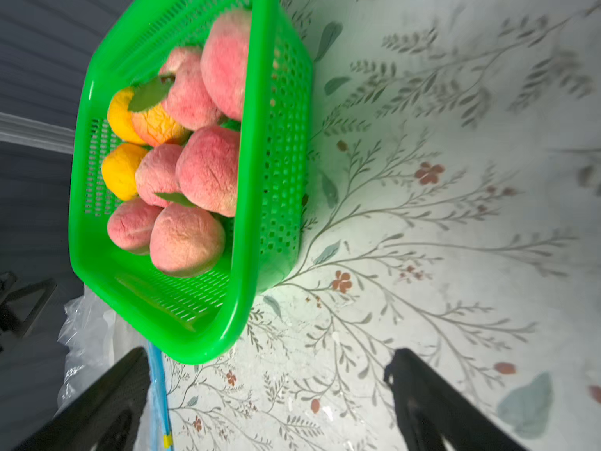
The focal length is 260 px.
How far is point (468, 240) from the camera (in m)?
0.15
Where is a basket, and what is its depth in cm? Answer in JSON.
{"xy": [190, 315], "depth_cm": 19.4}
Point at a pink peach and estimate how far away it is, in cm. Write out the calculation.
Pixel: (187, 241)
Opposite edges: (151, 235), (223, 249)
Span in the image = √((223 - 151)² + (249 - 235)²) = 73 px
Real span ≈ 6.2 cm
Distance = focal length × real span / span in the image = 260 × 6.2 / 73 = 22.1 cm
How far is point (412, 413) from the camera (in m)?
0.08
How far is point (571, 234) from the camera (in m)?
0.12
